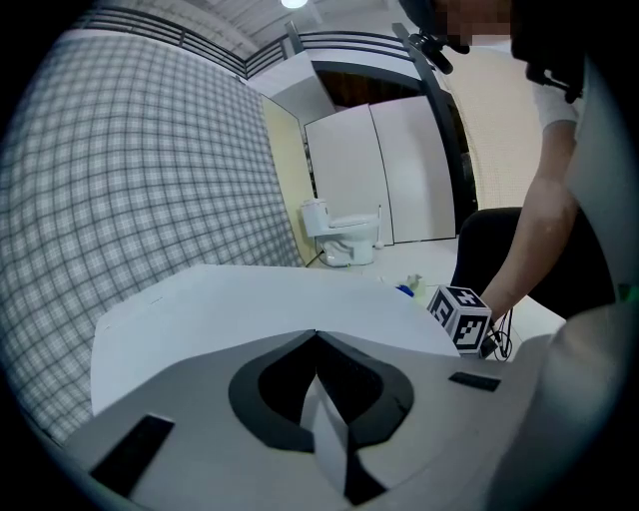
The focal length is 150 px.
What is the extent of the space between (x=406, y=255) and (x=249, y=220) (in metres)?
1.336

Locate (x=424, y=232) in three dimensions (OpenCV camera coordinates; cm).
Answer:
(118.3, -23.9, 150.6)

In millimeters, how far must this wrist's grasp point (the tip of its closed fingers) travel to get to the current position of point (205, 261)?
696

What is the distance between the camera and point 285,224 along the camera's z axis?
3.959ft

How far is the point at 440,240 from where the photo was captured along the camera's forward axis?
144.9 cm

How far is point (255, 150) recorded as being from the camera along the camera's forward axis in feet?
2.968

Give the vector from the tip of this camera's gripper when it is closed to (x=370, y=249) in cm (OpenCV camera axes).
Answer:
(45.9, -9.1, 124.8)

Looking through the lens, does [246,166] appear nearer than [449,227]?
Yes

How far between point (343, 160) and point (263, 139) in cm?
102.2

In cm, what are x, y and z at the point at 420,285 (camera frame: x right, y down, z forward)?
(55.8, 18.4, 74.1)

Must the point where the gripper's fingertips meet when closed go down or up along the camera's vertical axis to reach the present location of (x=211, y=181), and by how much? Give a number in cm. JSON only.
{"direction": "up", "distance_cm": 41.2}

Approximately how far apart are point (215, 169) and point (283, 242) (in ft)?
2.241

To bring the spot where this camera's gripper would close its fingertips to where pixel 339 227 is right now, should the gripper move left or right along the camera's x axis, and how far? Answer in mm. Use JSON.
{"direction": "right", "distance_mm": 160}

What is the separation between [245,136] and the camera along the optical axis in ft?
2.660

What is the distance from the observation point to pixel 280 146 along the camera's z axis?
1.194m

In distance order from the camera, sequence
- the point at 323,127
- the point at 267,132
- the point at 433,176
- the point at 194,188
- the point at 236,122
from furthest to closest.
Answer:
the point at 323,127 > the point at 433,176 > the point at 267,132 > the point at 236,122 > the point at 194,188

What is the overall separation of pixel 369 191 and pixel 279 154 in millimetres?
1063

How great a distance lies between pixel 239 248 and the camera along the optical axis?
766mm

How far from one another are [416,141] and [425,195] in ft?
2.055

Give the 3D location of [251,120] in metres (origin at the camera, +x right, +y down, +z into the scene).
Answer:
(-0.518, -0.995, 0.849)

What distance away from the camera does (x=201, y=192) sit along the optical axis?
0.563 meters

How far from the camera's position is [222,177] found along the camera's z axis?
67.2 cm

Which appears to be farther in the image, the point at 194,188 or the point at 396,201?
the point at 396,201

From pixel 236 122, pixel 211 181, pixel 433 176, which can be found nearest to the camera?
pixel 211 181

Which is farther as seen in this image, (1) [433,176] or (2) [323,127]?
(2) [323,127]

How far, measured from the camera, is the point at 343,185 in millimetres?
1738

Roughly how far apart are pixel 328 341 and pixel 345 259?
1368 mm
